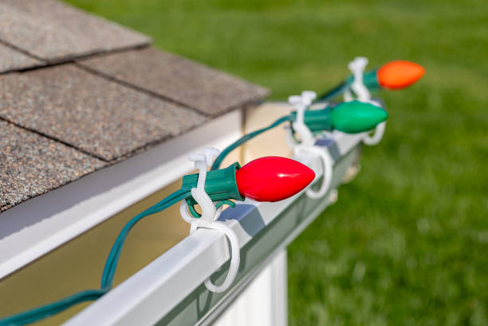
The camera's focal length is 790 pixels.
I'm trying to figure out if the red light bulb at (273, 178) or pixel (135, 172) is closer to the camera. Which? The red light bulb at (273, 178).
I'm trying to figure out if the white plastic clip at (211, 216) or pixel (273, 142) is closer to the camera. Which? The white plastic clip at (211, 216).
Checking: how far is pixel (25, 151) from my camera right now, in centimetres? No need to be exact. 64 cm.
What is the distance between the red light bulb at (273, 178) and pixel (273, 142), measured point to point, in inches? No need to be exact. 10 in.
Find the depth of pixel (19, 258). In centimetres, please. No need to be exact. 61 cm.
